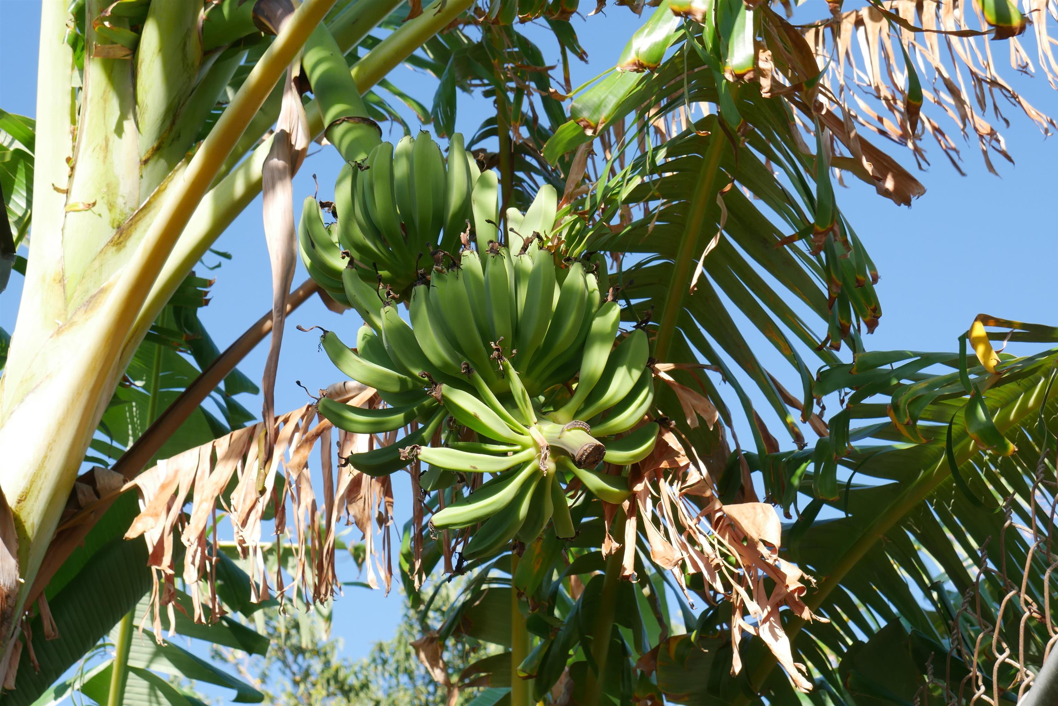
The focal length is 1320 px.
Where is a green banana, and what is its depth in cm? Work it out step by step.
Pixel: (473, 459)
Edges: (419, 457), (534, 457)
Size in the image = 534 - 419 = 115 px
True size ≈ 14.0 cm
Distance = focal length * true size / size in the image = 1320 * 14.0 / 115 = 160.7 cm
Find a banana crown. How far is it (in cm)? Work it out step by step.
Pixel: (489, 356)
Edges: (371, 152), (568, 533)
Size in the image = sqrt((568 - 371)^2 + (533 - 152)^2) = 429 px
True size ≈ 55.4 cm
Distance = focal length * true size / size in the image = 1320 * 55.4 / 429 = 170.5 cm
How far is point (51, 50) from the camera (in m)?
2.31
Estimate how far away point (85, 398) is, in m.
1.97
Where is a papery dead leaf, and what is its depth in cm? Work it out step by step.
Pixel: (280, 222)
Edges: (268, 457), (283, 19)
Size in the image = sqrt((283 - 268)^2 + (457 - 19)^2) = 438 px
True size ≈ 60.0 cm
Distance = focal length * true size / size in the image = 1320 * 60.0 / 438 = 180.8 cm
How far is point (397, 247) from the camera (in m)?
1.80
